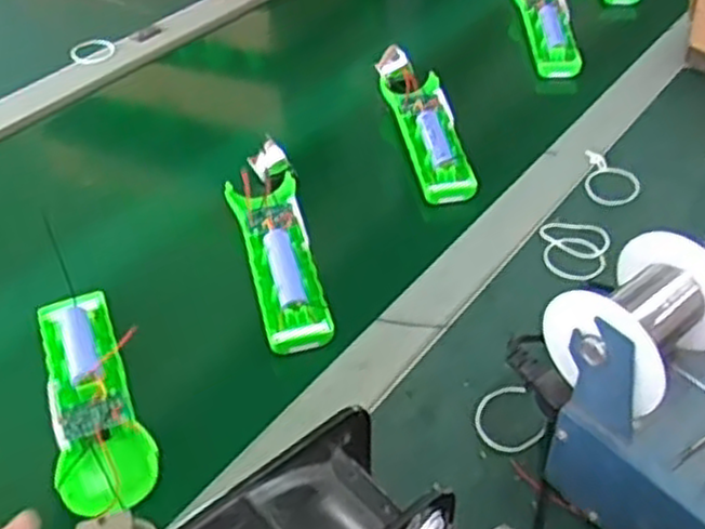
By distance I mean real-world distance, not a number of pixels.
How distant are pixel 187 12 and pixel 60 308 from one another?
1.481ft

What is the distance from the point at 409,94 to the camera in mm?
734

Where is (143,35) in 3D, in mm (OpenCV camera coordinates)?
(-222, -244, 867)

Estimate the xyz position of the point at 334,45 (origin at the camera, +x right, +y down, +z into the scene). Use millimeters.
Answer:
(-25, -314, 1163)

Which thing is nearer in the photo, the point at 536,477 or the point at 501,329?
the point at 536,477

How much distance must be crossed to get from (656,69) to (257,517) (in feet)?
2.09

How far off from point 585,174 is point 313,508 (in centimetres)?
45.0

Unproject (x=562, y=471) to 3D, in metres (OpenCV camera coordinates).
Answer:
(0.111, 0.109, 0.436)

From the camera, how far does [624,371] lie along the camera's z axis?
37.6 centimetres

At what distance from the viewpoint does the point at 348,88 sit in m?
1.19

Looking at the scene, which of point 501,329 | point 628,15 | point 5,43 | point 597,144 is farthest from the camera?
point 5,43

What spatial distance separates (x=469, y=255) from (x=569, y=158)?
16.9cm

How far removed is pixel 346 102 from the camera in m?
1.20

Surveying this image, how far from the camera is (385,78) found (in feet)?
2.51

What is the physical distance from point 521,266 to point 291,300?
0.558ft

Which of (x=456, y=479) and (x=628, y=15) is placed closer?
(x=456, y=479)

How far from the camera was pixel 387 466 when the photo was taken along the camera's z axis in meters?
0.47

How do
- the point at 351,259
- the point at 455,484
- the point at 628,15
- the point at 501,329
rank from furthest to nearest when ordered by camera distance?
the point at 351,259
the point at 628,15
the point at 501,329
the point at 455,484

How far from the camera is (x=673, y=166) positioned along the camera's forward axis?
26.26 inches

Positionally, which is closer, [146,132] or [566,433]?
[566,433]

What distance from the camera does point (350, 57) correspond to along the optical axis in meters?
1.18

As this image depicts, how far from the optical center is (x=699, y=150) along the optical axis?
27.16 inches

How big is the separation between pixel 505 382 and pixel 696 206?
267 mm
